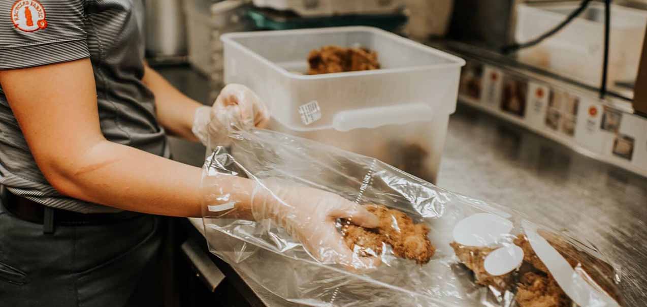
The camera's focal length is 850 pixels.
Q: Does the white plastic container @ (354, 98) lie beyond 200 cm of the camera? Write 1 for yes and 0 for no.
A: 0
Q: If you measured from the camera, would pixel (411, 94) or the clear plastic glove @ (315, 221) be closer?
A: clear plastic glove @ (315, 221)
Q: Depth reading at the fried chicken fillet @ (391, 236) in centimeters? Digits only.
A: 96.4
